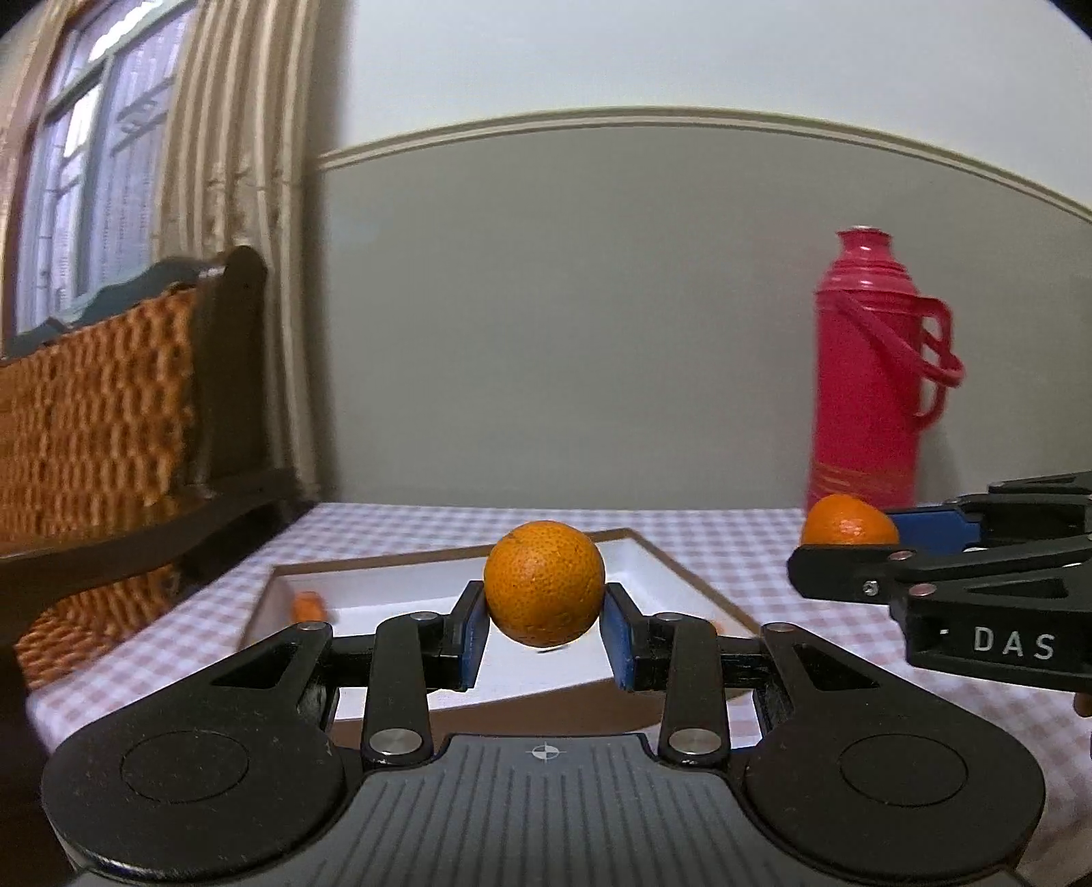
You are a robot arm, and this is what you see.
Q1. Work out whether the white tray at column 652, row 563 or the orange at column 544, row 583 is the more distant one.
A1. the white tray

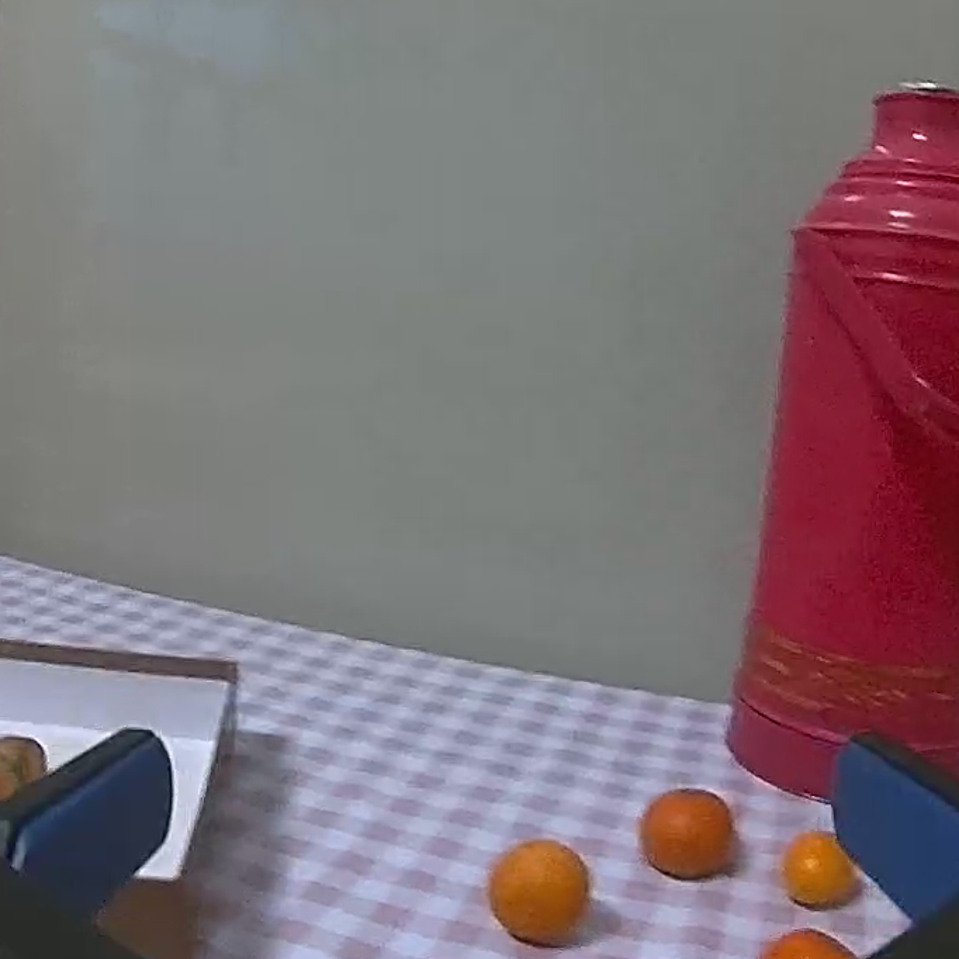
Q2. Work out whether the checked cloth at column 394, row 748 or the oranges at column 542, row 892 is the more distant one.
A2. the checked cloth

